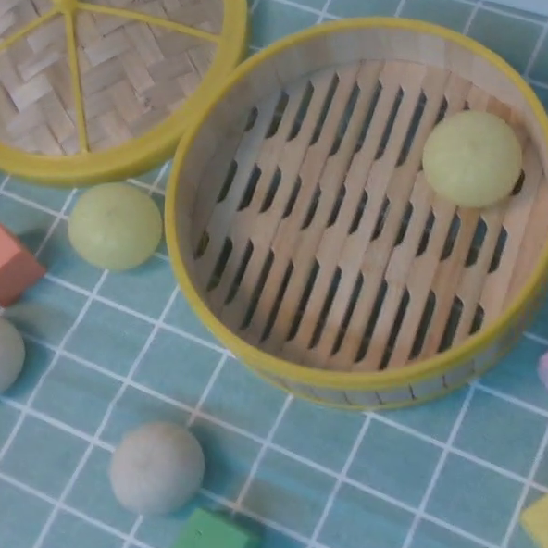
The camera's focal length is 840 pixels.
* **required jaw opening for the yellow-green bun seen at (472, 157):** 0.052 metres.
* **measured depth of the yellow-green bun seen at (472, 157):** 0.444 metres.
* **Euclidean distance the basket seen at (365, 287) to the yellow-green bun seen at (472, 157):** 0.092 metres.
